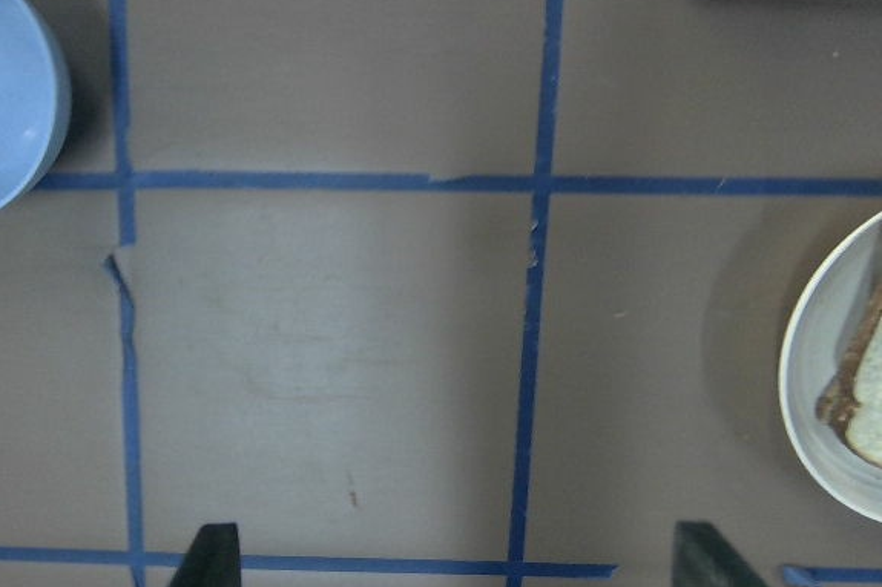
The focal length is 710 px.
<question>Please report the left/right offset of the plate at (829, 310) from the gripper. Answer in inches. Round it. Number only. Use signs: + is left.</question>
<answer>-9</answer>
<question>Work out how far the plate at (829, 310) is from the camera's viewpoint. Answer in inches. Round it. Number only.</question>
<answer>15</answer>
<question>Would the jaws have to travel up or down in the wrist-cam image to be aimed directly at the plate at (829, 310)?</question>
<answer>up</answer>
